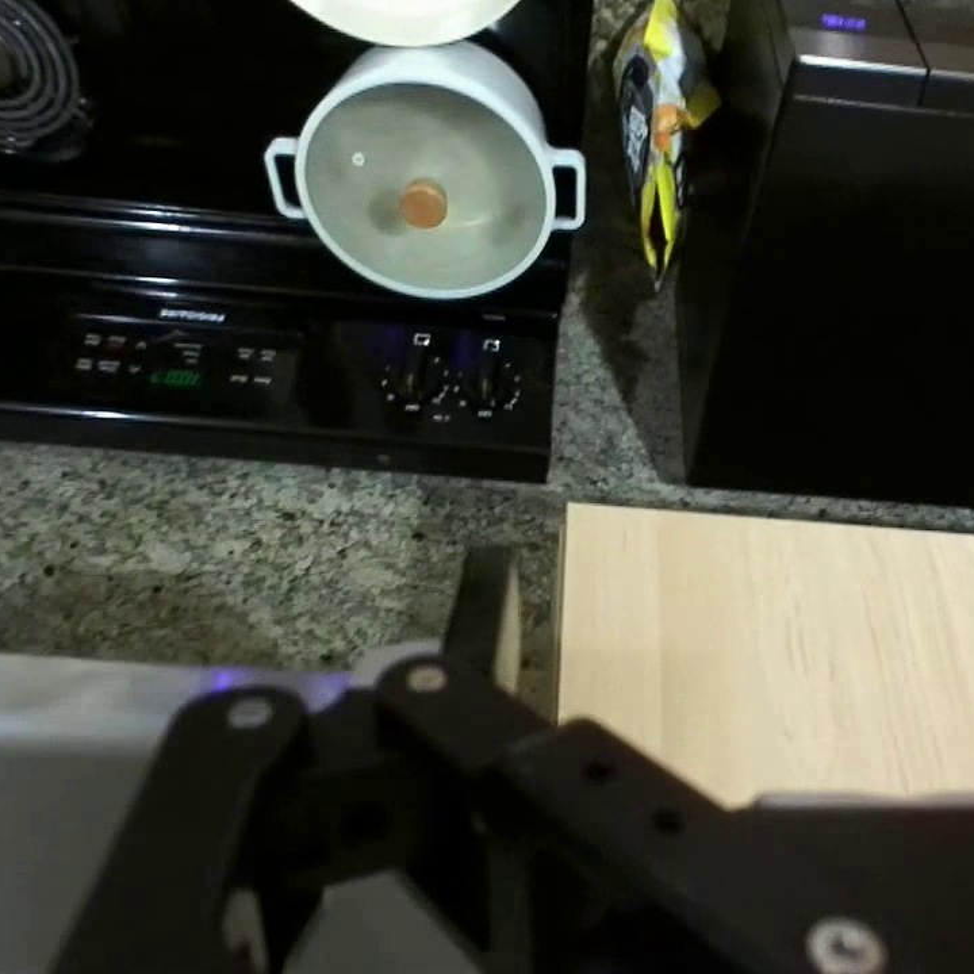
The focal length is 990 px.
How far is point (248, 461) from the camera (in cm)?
106.9
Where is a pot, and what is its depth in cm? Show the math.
Pixel: (422, 157)
Edge pixels: (338, 82), (522, 271)
Apparent span = √((522 - 338)² + (271 - 82)²) = 264 px
Physical span ≈ 24.2 cm
Depth = focal length × physical span / apparent span = 990 × 24.2 / 264 = 90.8 cm
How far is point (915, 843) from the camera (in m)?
0.092
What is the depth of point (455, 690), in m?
0.113
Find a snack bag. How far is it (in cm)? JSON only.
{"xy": [670, 99], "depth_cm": 85.2}
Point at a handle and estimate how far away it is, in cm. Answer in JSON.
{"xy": [284, 146], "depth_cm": 95.4}
